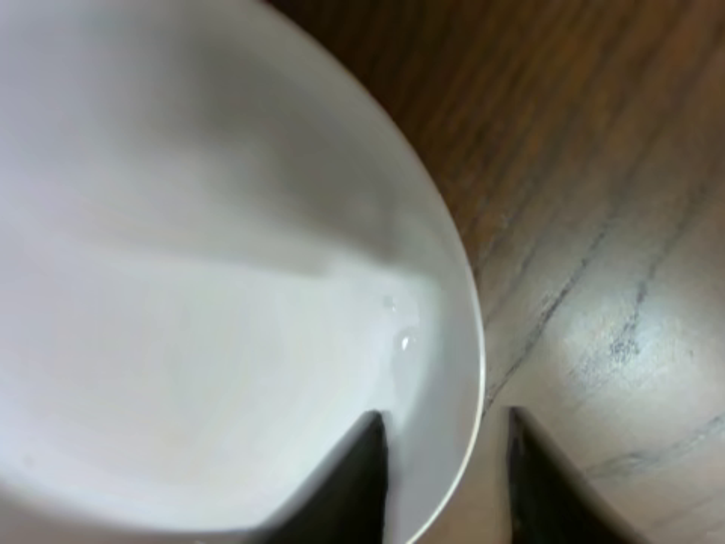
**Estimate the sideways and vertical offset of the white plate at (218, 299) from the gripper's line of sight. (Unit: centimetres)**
Slide 5.6 cm to the left and 1.2 cm up.

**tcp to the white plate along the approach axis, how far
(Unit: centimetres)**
About 3.9 cm, forward only.

